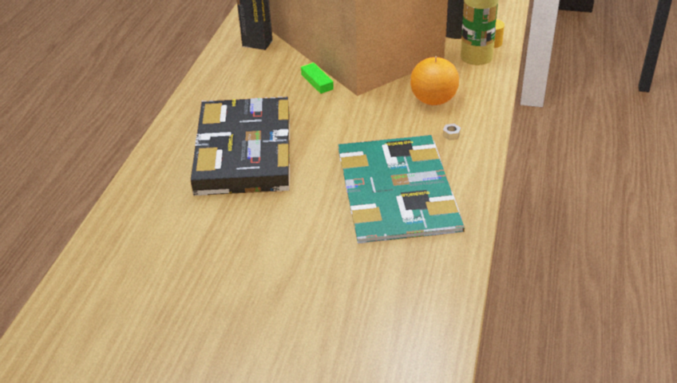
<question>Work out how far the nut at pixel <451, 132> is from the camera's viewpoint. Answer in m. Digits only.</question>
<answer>1.35</answer>
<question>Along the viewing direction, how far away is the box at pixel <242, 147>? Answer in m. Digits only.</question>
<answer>1.31</answer>
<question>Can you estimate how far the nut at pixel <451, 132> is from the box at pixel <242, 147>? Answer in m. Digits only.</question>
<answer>0.34</answer>
